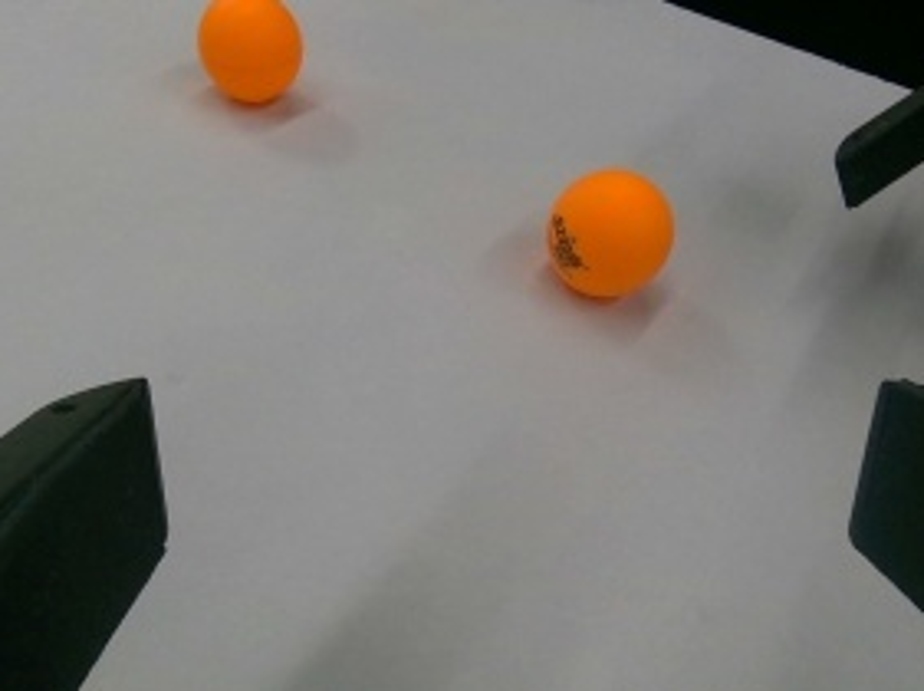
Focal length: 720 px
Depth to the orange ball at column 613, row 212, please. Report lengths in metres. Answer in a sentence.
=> The range from the camera to the orange ball at column 613, row 212 is 0.214 m.
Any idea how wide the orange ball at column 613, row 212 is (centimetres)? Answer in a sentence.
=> The width across the orange ball at column 613, row 212 works out to 3.8 cm.
